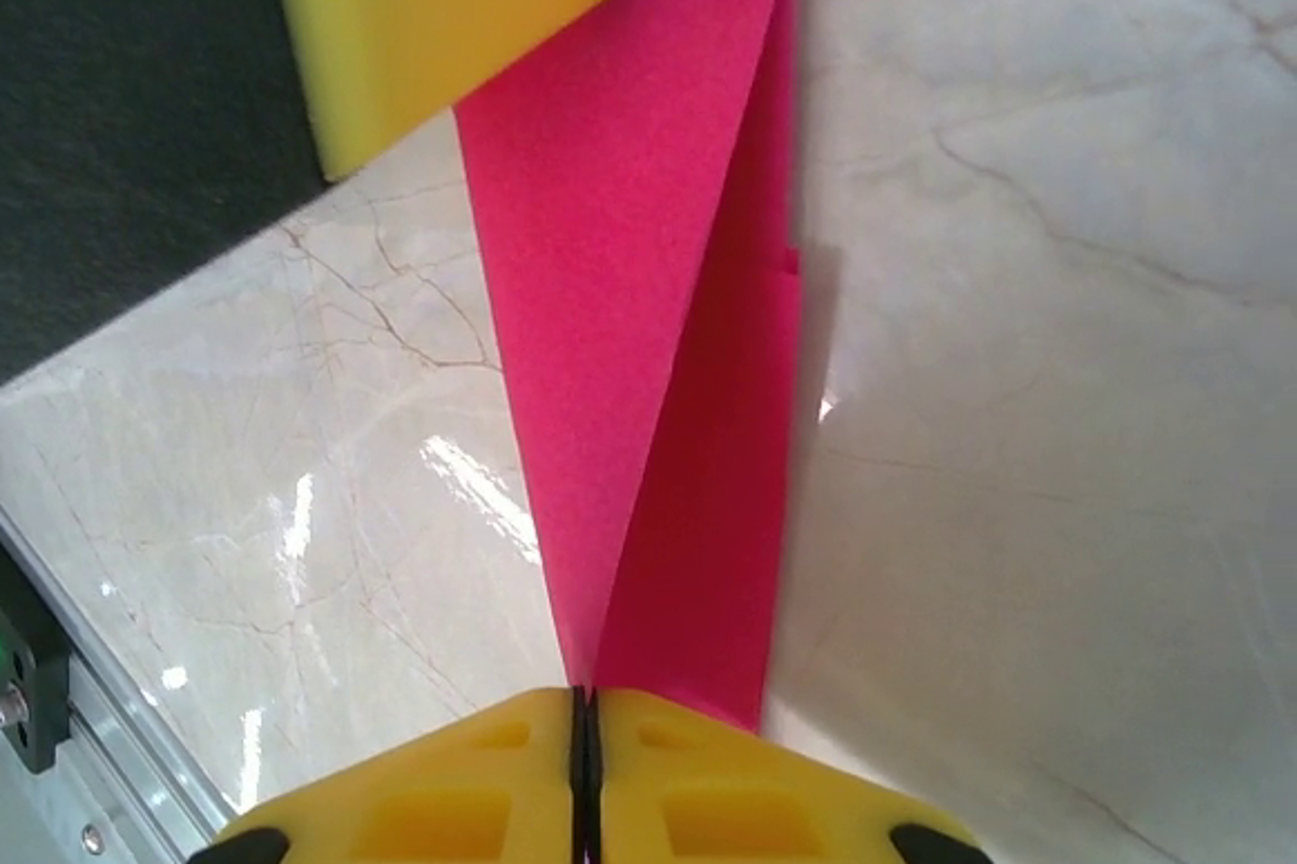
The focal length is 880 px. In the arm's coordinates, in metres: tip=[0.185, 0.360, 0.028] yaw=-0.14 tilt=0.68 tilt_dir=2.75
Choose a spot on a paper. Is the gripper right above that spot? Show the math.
Paper: at (599, 144)
Where the gripper would land: (661, 669)
Gap right in the image ≈ -0.009 m
Gap up in the image ≈ 0.060 m
Image right, in the arm's axes = (cos(yaw), sin(yaw)) = (cos(-0.14), sin(-0.14)) = (0.990, -0.140)
Image up, in the arm's axes = (-sin(yaw), cos(yaw)) = (0.140, 0.990)
Move = gap right * image right + gap up * image up = -0.009 * (0.990, -0.140) + 0.060 * (0.140, 0.990) = (-0.001, 0.061) m
Goal = tip + move = (0.185, 0.360) + (-0.001, 0.061) = (0.184, 0.421) m
Distance to move = sqrt((-0.001)^2 + 0.061^2) = 0.061 m
Lined up (within 0.02 m)? 0.061 >= 0.02, so no
